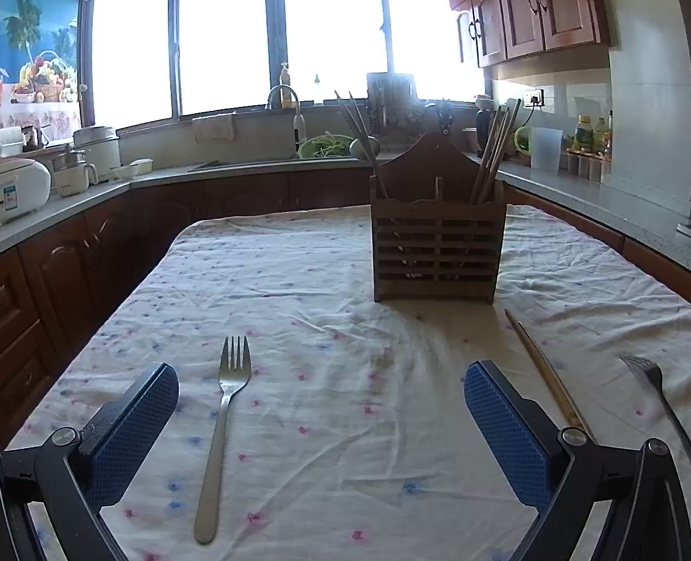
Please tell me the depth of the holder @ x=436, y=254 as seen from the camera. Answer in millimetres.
370
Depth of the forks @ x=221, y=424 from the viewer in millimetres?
227
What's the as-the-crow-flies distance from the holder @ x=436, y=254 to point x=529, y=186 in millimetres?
699
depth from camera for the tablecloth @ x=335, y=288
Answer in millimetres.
429
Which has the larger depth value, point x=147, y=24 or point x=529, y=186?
point x=147, y=24
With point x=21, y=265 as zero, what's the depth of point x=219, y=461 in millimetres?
-464
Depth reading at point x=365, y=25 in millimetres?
1711
